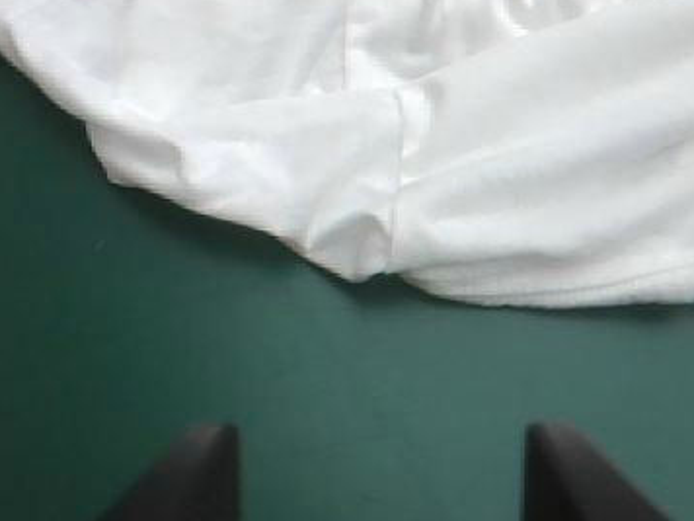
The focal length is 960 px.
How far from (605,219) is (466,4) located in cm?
9.0

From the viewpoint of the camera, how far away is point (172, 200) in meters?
0.291

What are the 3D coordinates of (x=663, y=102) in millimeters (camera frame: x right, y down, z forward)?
(99, -49, 297)

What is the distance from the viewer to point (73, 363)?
277 millimetres

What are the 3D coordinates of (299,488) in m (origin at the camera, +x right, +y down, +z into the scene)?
(-0.013, 0.062, 0.264)

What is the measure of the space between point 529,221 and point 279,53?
0.325ft

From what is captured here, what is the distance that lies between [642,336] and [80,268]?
0.166 m

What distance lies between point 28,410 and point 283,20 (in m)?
0.143

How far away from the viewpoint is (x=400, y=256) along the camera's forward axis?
282mm

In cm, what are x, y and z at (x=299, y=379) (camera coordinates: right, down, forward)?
(-1.4, 3.4, 27.7)

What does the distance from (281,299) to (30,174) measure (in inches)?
3.38

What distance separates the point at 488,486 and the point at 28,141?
17.2 centimetres

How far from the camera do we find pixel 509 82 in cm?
29.4

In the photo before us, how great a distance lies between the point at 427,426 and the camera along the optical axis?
272mm

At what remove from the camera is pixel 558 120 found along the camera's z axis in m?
0.291

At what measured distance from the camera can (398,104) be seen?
0.969 ft

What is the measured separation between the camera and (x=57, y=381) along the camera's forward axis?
275 millimetres

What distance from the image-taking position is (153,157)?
0.958 feet
